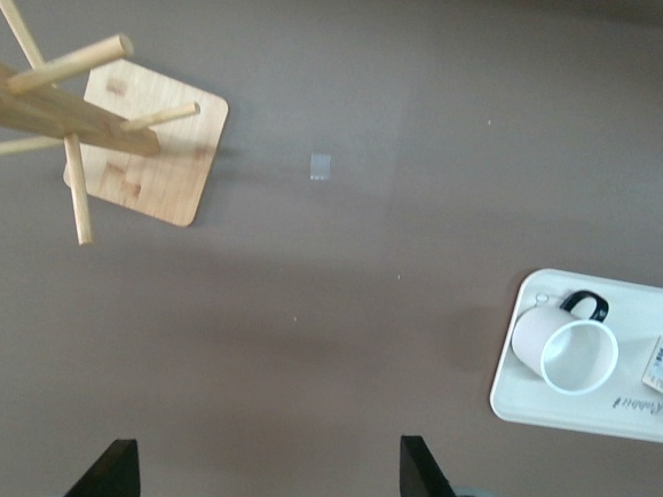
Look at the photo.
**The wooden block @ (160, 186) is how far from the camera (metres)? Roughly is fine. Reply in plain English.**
The distance between the lens and the wooden block @ (160, 186) is 0.54 m.

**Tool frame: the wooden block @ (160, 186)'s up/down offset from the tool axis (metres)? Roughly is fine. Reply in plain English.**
Measured in the wrist cam image, the wooden block @ (160, 186)'s vertical distance from the end effector's aim line is 0.14 m up.

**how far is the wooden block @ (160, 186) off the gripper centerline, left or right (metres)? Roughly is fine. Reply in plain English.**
The left-right offset of the wooden block @ (160, 186) with respect to the end effector is 0.16 m left.

